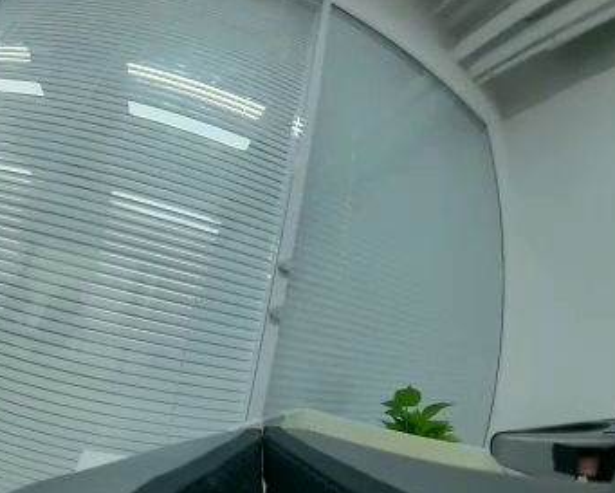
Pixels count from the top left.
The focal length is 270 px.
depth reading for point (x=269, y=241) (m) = 0.62
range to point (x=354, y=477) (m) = 0.06
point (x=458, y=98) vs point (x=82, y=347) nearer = point (x=82, y=347)
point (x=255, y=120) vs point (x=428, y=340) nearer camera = point (x=255, y=120)
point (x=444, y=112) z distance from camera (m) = 1.25
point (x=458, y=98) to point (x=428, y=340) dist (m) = 1.32
